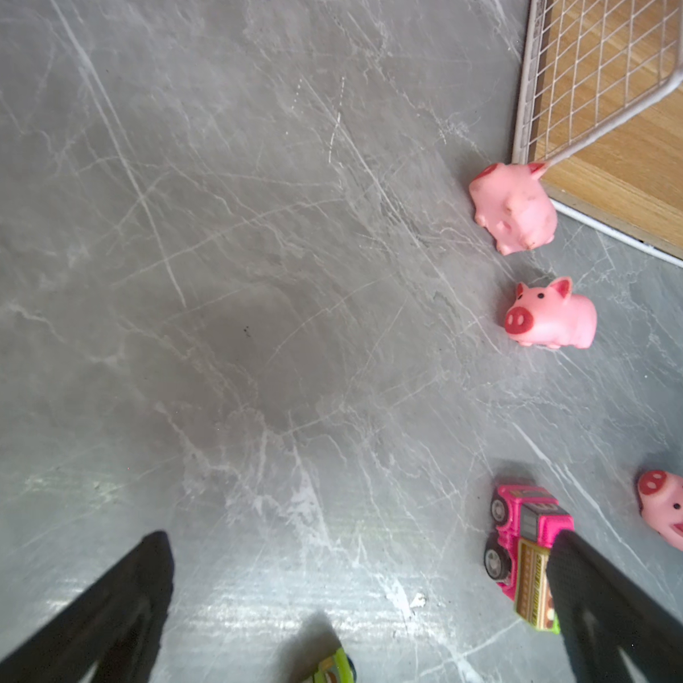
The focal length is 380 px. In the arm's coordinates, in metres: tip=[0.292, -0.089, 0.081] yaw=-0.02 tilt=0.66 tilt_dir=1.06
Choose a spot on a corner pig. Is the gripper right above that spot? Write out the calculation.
Corner pig: pixel (678, 510)
Spot straight below the gripper: (300, 483)
Error right in the image ≈ 0.203 m
Error up in the image ≈ -0.026 m
Image right, in the arm's axes = (cos(yaw), sin(yaw)) = (cos(-0.02), sin(-0.02)) = (1.000, -0.020)
Image up, in the arm's axes = (-sin(yaw), cos(yaw)) = (0.020, 1.000)
Move = error right · image right + error up · image up = 0.203 · (1.000, -0.020) + (-0.026) · (0.020, 1.000) = (0.202, -0.030) m
Goal = tip + move = (0.292, -0.089) + (0.202, -0.030) = (0.494, -0.119) m
Length of the move = √(0.202² + (-0.030)²) = 0.204 m
Lined up (within 0.02 m)? 0.204 ≥ 0.02, so no
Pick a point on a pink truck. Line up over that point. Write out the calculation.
Pink truck: pixel (530, 518)
Spot straight below the gripper: (300, 483)
Error right in the image ≈ 0.099 m
Error up in the image ≈ -0.017 m
Image right, in the arm's axes = (cos(yaw), sin(yaw)) = (cos(-0.02), sin(-0.02)) = (1.000, -0.020)
Image up, in the arm's axes = (-sin(yaw), cos(yaw)) = (0.020, 1.000)
Move = error right · image right + error up · image up = 0.099 · (1.000, -0.020) + (-0.017) · (0.020, 1.000) = (0.099, -0.019) m
Goal = tip + move = (0.292, -0.089) + (0.099, -0.019) = (0.391, -0.108) m
Length of the move = √(0.099² + (-0.019)²) = 0.101 m
Lined up to begin with (within 0.02 m)? 0.101 ≥ 0.02, so no
